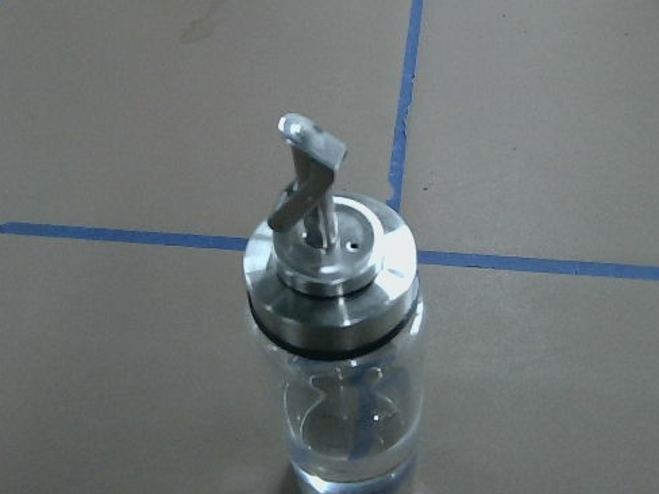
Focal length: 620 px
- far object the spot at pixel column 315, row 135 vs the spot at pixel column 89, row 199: The spot at pixel column 89, row 199.
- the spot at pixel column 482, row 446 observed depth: 31.0 centimetres.
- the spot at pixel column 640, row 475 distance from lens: 29.6 centimetres.
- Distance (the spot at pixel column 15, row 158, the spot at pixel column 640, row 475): 45.1 centimetres.
